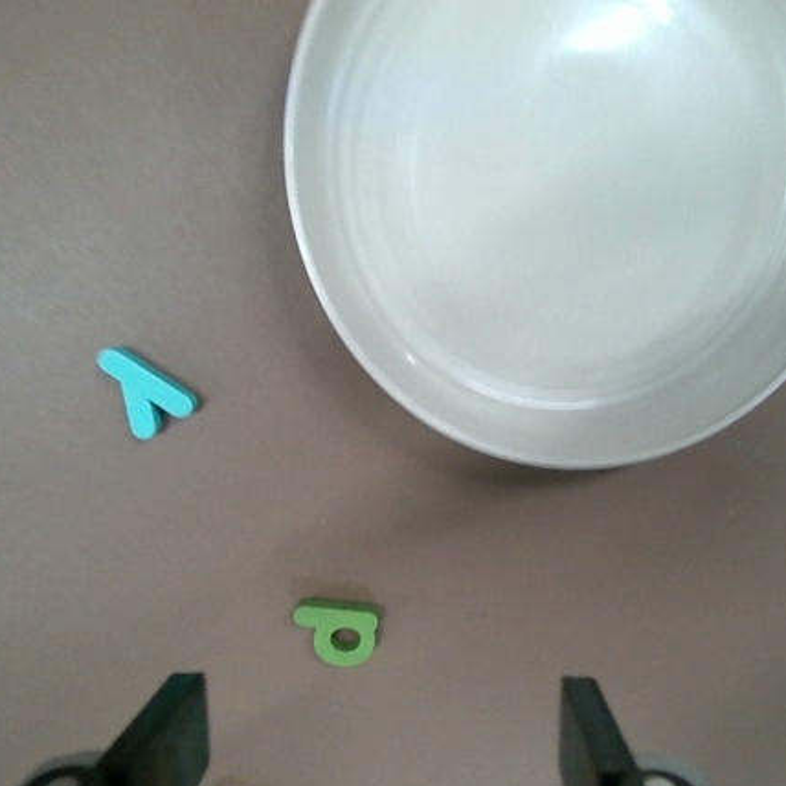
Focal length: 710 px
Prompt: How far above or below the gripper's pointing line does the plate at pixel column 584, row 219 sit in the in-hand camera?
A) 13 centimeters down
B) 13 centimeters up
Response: B)

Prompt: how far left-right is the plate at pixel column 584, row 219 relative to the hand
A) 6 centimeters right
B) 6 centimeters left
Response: A)

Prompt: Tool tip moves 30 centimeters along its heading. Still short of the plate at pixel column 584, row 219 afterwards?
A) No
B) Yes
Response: A)

